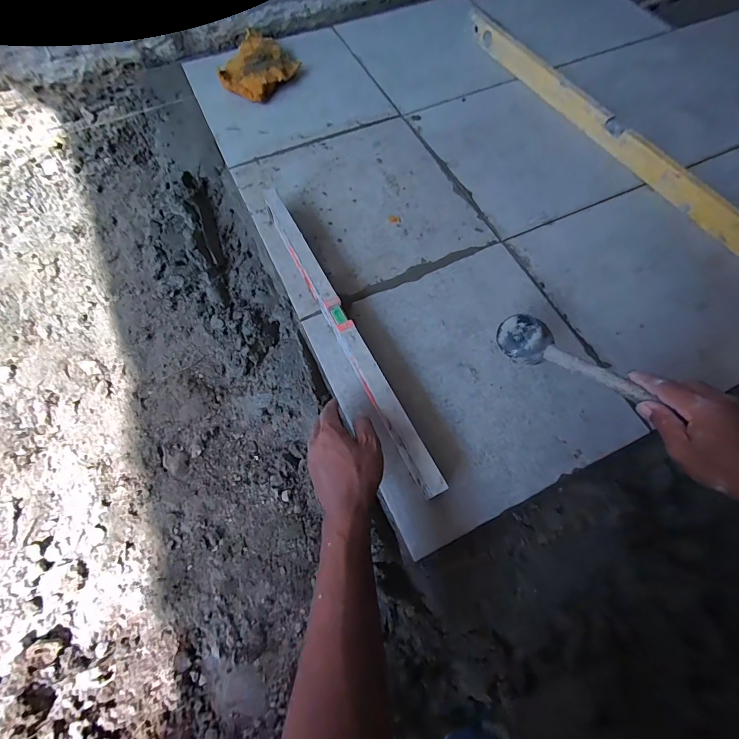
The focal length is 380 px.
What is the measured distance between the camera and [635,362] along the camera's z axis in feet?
2.016

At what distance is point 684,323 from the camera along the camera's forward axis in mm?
631

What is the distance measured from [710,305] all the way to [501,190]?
16.05 inches

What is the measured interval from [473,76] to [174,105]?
706mm

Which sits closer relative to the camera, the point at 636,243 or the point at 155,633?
the point at 155,633

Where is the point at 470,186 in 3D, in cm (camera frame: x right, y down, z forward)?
(20.1, -36.3, 76.2)

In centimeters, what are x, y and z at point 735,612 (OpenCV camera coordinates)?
(47.4, 31.5, 49.7)

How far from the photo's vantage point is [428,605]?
1.617 ft

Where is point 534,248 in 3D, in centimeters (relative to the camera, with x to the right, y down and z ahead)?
(30.1, -22.1, 70.2)

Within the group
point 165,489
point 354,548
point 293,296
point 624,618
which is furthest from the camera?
point 293,296

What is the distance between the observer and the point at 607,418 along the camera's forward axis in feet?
1.832

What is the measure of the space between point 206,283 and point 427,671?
0.684 meters

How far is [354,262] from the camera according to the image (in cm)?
68.8

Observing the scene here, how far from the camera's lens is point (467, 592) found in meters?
0.485

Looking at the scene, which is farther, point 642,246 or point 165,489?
point 642,246

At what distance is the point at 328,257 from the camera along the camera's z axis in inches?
27.22

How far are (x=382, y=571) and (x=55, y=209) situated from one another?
0.982 metres

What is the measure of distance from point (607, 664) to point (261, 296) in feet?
2.307

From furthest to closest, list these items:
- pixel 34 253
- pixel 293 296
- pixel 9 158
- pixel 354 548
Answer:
pixel 9 158 > pixel 34 253 > pixel 293 296 > pixel 354 548

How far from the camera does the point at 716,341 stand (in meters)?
0.624

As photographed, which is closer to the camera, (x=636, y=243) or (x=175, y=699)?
(x=175, y=699)

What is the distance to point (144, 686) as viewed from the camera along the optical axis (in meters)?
0.501

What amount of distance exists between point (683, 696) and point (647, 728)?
61 millimetres
